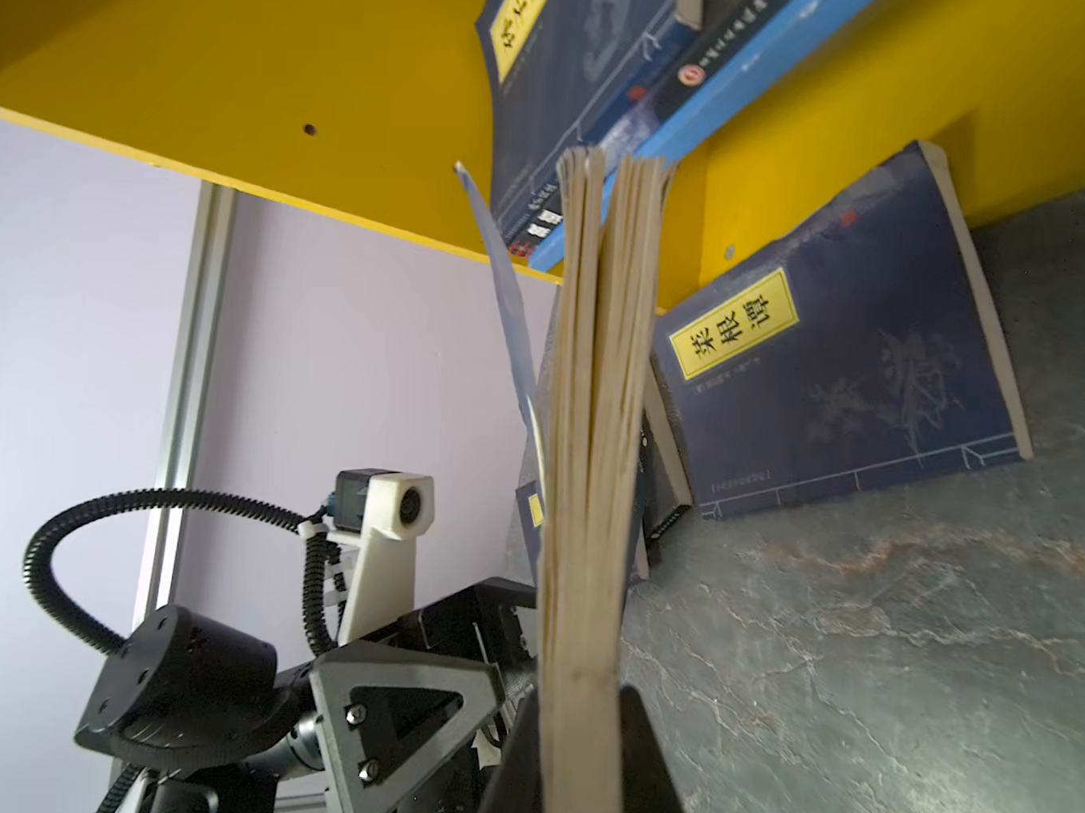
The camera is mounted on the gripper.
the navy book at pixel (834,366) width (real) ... 12.8 cm
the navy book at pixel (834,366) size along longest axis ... 19.3 cm
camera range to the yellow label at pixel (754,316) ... 31.1 cm
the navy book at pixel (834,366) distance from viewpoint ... 27.0 cm
